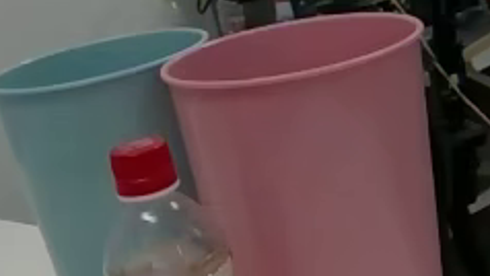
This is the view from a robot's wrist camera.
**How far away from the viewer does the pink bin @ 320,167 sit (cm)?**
Maybe 45.4 cm.

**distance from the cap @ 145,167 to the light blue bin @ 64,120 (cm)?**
Just about 15.3 cm.

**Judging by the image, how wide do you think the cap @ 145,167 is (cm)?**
Probably around 3.0 cm.

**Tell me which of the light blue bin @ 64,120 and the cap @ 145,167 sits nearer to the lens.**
The cap is the nearer one.

